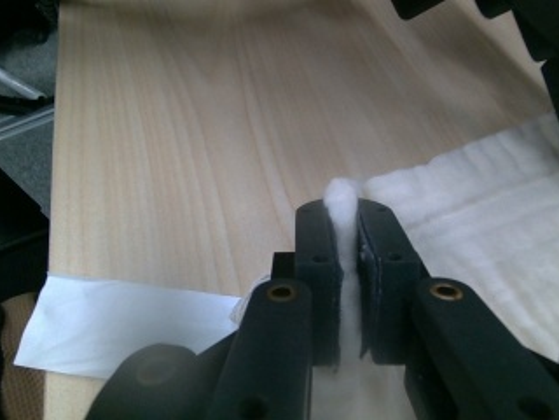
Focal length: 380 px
[INFO] distance camera to the spot at pixel 406,244: 7.9 centimetres
[INFO] sensor-to-spot at pixel 558,265 distance: 10.2 centimetres
[INFO] distance camera to the spot at pixel 338,149: 13.6 centimetres
[INFO] the spot at pixel 112,280 distance from viewpoint: 13.0 centimetres
[INFO] the spot at pixel 558,265 distance from the spot at pixel 444,158: 4.7 centimetres
[INFO] viewer distance to the spot at pixel 86,217: 14.5 centimetres
[INFO] the spot at pixel 444,158 distance to camera: 12.5 centimetres
